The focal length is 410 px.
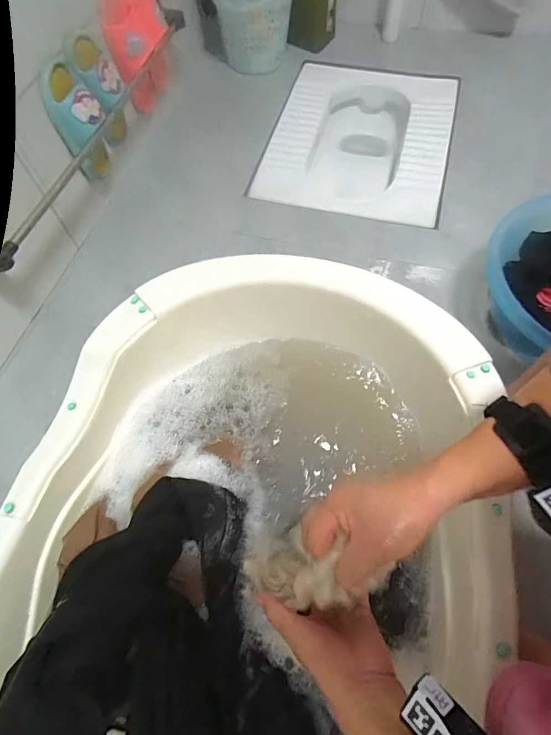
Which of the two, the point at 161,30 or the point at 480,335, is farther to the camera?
the point at 161,30

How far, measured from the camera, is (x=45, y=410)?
69.5 cm

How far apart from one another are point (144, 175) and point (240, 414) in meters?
0.66

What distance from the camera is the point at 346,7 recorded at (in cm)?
121.0

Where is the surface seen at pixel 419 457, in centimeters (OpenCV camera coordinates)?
(18.7, 11.7, 52.9)

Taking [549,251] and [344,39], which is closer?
[549,251]

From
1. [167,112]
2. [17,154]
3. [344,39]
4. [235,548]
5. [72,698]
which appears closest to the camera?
[72,698]

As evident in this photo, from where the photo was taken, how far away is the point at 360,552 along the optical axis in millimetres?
322

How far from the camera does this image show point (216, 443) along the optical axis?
539 mm

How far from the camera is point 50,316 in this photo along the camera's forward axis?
0.76 m

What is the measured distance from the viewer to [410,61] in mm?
1283

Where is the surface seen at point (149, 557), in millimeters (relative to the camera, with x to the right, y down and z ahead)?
(-143, 216, 464)

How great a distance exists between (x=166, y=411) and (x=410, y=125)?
94.7 centimetres

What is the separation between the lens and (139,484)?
51.1 cm

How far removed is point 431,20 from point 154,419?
1.42m

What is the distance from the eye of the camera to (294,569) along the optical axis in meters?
0.45

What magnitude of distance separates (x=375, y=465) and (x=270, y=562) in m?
0.17

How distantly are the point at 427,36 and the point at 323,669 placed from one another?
63.01 inches

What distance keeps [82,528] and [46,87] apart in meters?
0.70

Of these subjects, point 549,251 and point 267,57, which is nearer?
point 549,251

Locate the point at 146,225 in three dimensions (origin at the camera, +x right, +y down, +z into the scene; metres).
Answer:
(-0.284, -0.313, 0.899)

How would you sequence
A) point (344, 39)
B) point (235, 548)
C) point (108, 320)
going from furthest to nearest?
point (344, 39), point (108, 320), point (235, 548)

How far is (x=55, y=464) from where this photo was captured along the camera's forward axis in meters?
0.46
